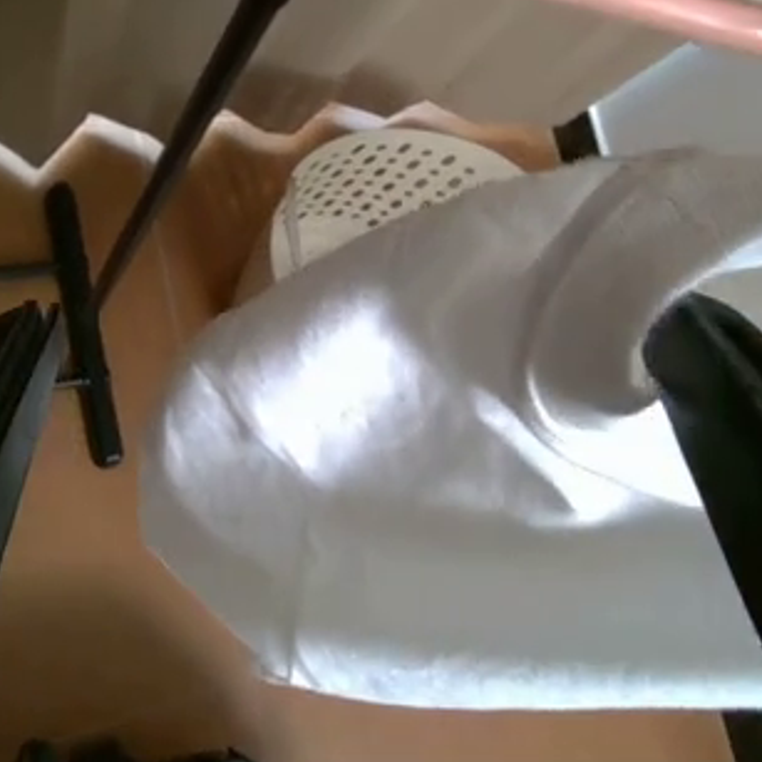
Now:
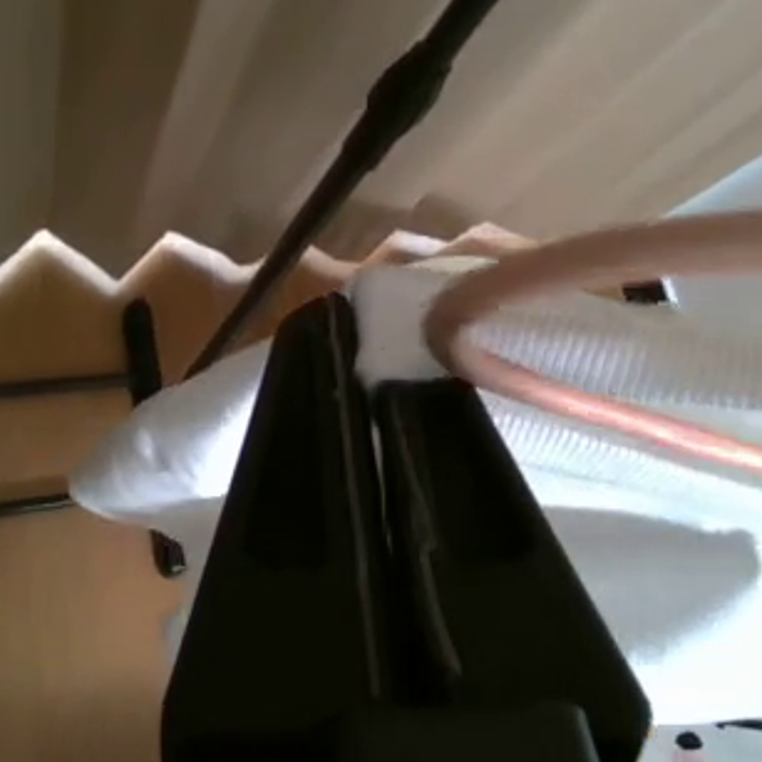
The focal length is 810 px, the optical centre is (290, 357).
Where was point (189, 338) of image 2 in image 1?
[110, 223]
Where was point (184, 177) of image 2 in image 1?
[100, 52]
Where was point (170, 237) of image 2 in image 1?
[92, 119]
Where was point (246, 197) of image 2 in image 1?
[168, 71]
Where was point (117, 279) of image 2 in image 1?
[38, 166]
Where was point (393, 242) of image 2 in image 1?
[327, 115]
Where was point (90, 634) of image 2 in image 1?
[31, 531]
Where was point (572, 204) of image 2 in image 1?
[511, 77]
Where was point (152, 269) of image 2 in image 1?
[75, 154]
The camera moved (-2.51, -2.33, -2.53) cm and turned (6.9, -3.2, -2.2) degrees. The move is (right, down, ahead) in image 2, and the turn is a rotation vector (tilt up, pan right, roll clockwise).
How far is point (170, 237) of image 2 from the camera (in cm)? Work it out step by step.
Same point in image 1: (92, 119)
Lens distortion: small
With the camera's turn undone = (92, 119) rotated by (-6.9, 3.2, 2.2) degrees = (151, 218)
Shift in x = 151 − 170 = -19 px
Pixels from centre = 151 − 290 = -139 px
Depth = (focal length × move right − pixels from centre × move ahead) / shift = (810 × (-2.51) − (-139) × (-2.53)) / (-19) = (-2033.1 − 351.67) / (-19) = -2384.77 / (-19) = 125.5 cm
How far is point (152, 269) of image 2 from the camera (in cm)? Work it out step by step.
Same point in image 1: (75, 154)
Lens distortion: small
With the camera's turn undone = (75, 154) rotated by (-6.9, 3.2, 2.2) degrees = (133, 250)
Shift in x = 133 − 152 = -19 px
Pixels from centre = 133 − 290 = -157 px
Depth = (focal length × move right − pixels from centre × move ahead) / shift = (810 × (-2.51) − (-157) × (-2.53)) / (-19) = (-2033.1 − 397.21) / (-19) = -2430.31 / (-19) = 127.9 cm
